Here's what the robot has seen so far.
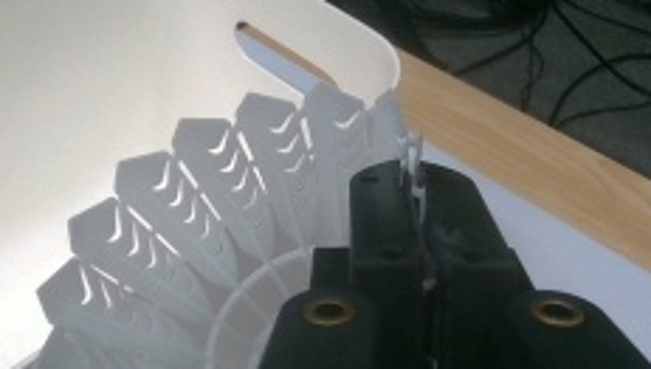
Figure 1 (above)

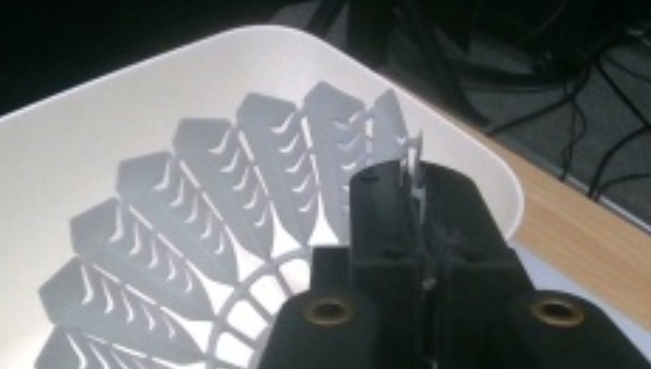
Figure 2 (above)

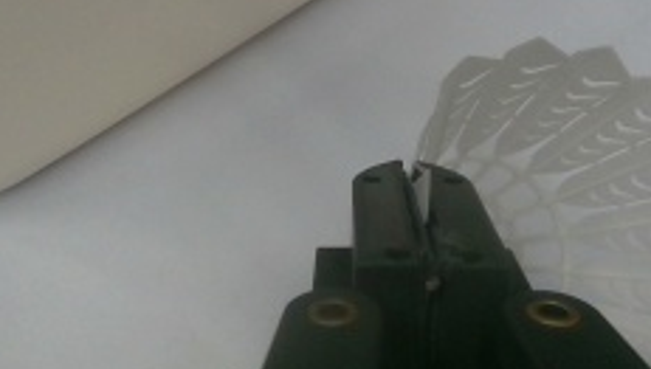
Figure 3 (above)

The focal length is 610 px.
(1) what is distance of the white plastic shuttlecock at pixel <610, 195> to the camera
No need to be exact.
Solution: Estimated at 16 centimeters.
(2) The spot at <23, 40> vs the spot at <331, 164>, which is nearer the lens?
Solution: The spot at <23, 40> is nearer the lens.
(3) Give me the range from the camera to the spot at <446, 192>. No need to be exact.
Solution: Its depth is about 10 centimeters.
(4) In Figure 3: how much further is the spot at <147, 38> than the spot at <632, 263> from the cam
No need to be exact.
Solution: Close to 5 centimeters.
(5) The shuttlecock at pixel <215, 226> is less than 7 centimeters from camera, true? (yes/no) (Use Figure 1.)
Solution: No.
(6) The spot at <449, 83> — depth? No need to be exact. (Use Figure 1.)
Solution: Somewhere near 51 centimeters.
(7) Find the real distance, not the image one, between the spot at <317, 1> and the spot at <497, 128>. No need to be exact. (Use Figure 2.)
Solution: About 56 centimeters, straight-line.
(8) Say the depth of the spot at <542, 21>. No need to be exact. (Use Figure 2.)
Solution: The camera is 143 centimeters from the spot at <542, 21>.
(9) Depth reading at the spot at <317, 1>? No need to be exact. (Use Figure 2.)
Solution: About 156 centimeters.
